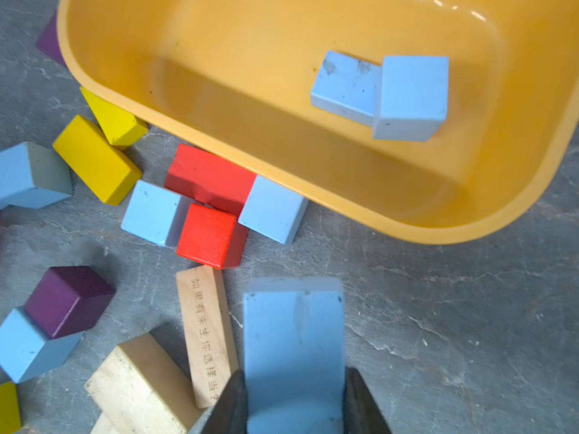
Query: Give me the range from the camera to the point at [473, 147].
1. 28 centimeters
2. 17 centimeters
Result: 2.
Query: Give me the range from the camera to the long blue building block at [294, 328].
1. 12 centimeters
2. 5 centimeters
3. 8 centimeters
Result: 3.
Query: Give me the range from the camera to the point at [255, 352].
1. 38 centimeters
2. 8 centimeters
3. 18 centimeters
4. 4 centimeters
Result: 2.
Query: Give me the range from the camera to the point at [13, 82].
1. 24 centimeters
2. 36 centimeters
3. 15 centimeters
Result: 1.
